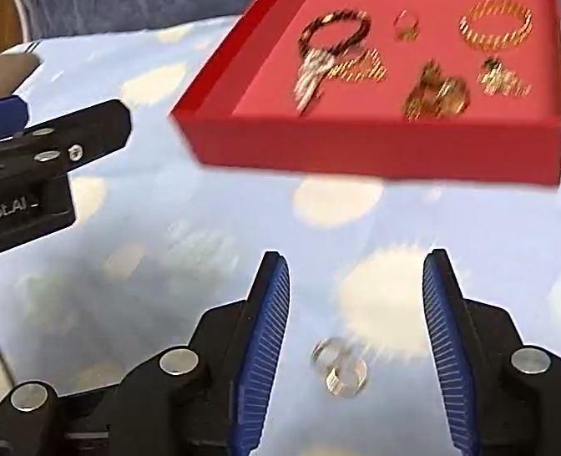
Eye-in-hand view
* **farther from camera (point (38, 14) vs point (300, 235)):** point (38, 14)
* **range to point (111, 95):** 455 mm
* **point (462, 59) distance from viewpoint:** 340 mm
* **point (213, 289) depth from viewpoint:** 287 mm
* **sensor-to-point (536, 21) distance:** 337 mm
* **point (499, 413) observed depth:** 70 mm
* **direct distance point (111, 95)–point (462, 59):** 314 mm
